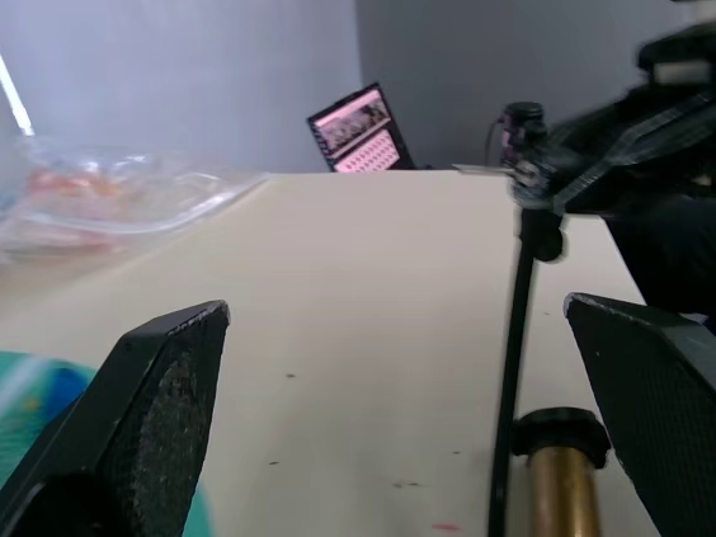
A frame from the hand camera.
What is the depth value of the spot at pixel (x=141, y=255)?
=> 48.8 cm.
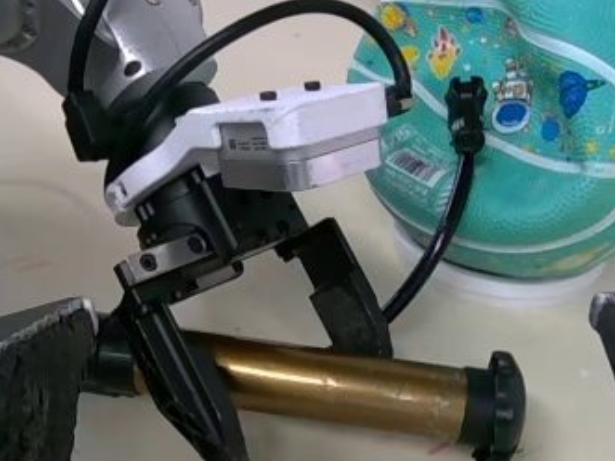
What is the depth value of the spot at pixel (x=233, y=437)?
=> 24.3 cm.
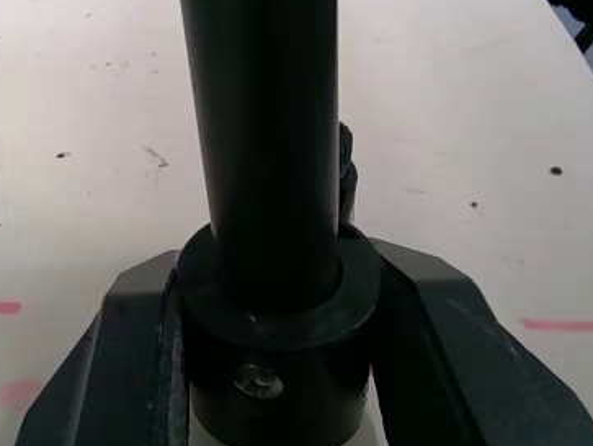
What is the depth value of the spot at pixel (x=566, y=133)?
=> 15.6 cm.
